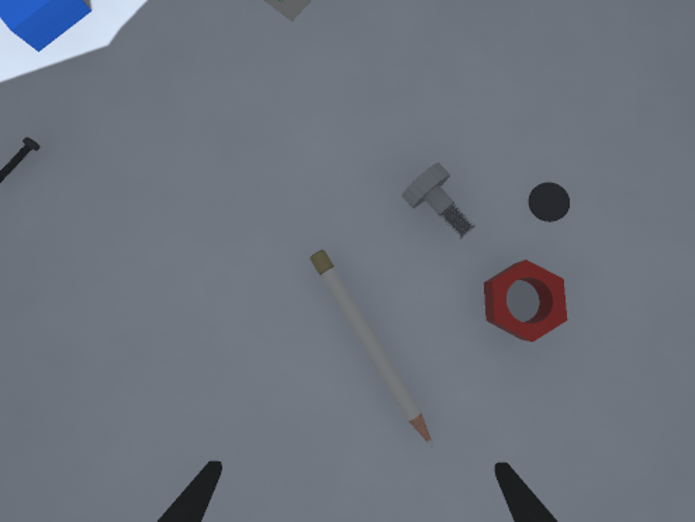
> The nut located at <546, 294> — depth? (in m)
Around 0.255 meters.
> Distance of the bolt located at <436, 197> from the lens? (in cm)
I'd estimate 25.7 centimeters.
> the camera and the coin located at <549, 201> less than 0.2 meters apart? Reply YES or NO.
NO
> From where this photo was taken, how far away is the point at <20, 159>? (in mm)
Approximately 289 millimeters.
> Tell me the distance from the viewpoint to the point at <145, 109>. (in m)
0.293 meters.
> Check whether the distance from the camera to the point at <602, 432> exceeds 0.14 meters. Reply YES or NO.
YES
